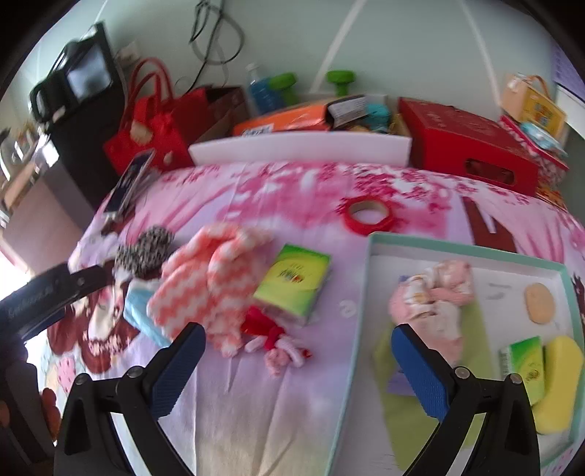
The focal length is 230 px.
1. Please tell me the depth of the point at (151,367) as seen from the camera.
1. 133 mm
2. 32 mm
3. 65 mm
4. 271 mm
3.
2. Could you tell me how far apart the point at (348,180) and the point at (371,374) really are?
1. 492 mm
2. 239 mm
2.
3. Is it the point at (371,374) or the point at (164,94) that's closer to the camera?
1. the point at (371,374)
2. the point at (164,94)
1.
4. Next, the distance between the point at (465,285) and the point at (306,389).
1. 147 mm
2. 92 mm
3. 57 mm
1.
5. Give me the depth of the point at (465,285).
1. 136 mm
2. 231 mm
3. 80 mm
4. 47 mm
1.
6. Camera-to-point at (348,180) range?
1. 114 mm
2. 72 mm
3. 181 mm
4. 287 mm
4.
